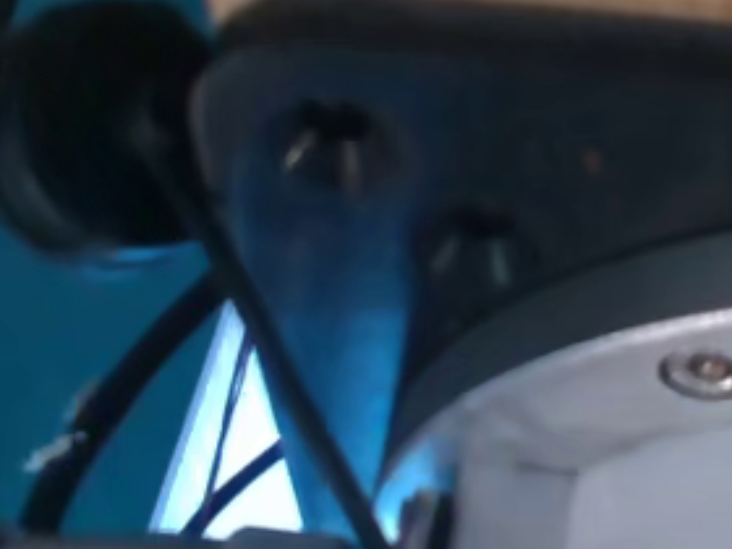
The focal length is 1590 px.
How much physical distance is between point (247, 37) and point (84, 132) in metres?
0.022

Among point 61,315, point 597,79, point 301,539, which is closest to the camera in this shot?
point 597,79

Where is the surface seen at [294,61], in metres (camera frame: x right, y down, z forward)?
(-0.006, -0.016, 0.123)

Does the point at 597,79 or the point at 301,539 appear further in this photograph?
the point at 301,539

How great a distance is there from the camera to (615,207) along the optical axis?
13.0 cm

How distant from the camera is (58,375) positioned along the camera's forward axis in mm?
943

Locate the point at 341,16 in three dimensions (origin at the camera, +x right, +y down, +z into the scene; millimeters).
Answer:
(-2, -20, 122)

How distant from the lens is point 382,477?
16.2 cm

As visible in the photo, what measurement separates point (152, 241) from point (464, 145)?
33 mm

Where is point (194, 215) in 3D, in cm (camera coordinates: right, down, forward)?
(-1.5, -0.5, 14.2)

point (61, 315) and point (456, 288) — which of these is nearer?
point (456, 288)

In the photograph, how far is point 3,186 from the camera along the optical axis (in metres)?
0.139

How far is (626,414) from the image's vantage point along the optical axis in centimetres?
14.2

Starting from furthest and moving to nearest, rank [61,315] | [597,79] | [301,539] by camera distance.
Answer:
[61,315] > [301,539] > [597,79]

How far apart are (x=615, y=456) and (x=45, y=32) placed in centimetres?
6.2

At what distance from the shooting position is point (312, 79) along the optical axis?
0.125 m

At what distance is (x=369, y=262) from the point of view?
0.477ft

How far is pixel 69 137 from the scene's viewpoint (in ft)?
0.455

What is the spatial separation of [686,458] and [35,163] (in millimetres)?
61

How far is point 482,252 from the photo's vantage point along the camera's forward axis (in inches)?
5.49

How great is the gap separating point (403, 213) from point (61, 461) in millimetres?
90
